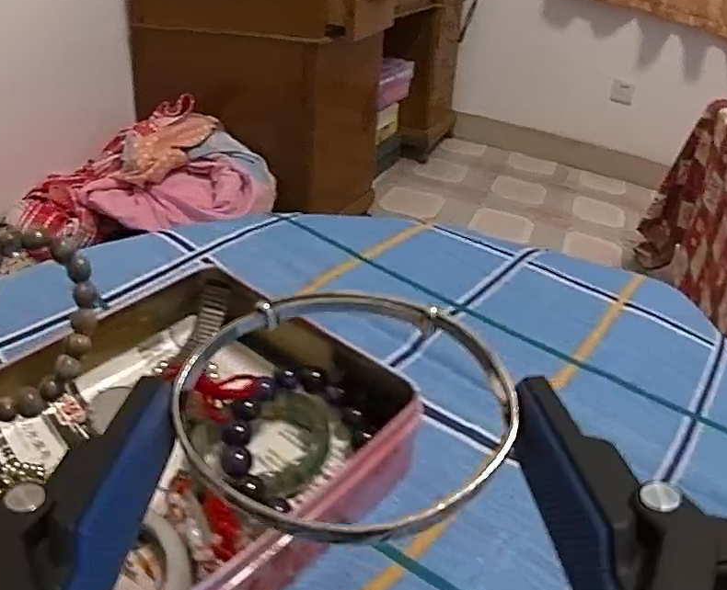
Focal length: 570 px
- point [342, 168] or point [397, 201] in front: point [342, 168]
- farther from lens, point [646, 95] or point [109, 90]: point [646, 95]
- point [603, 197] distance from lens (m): 1.9
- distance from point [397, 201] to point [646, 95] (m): 1.1
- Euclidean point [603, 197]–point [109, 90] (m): 1.7
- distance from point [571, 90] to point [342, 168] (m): 1.1
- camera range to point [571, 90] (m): 2.0
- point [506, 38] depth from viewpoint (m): 2.0
